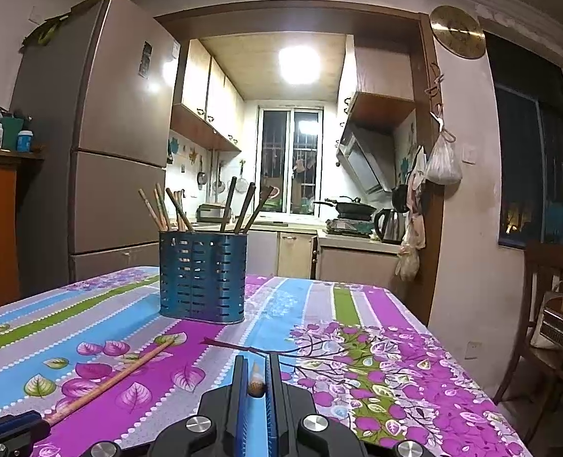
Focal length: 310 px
- Measure how far the fridge near (x=115, y=140) and the striped floral tablecloth near (x=407, y=392) are from each other.
(A) 115.0 cm
(B) 237.1 cm
(C) 55.8 cm
(D) 27.0 cm
- A
- Give an estimate of the distance between the wooden chopstick near (x=106, y=384) and the blue slotted utensil holder near (x=203, y=276).
(A) 14.8 cm
(B) 23.7 cm
- B
- Which one is farther, camera-wise: the blue slotted utensil holder near (x=203, y=276) or the striped floral tablecloth near (x=407, y=392)?
(A) the striped floral tablecloth
(B) the blue slotted utensil holder
- B
- So how far away from us is the wooden chopstick near (x=106, y=384) in this picture?
(A) 50.8 cm
(B) 23.7 cm
- B
- Between pixel (x=247, y=178) and pixel (x=24, y=383), how far is it?
(A) 2319.5 cm
(B) 354.9 cm
(C) 1240.6 cm
(D) 663.5 cm
- B
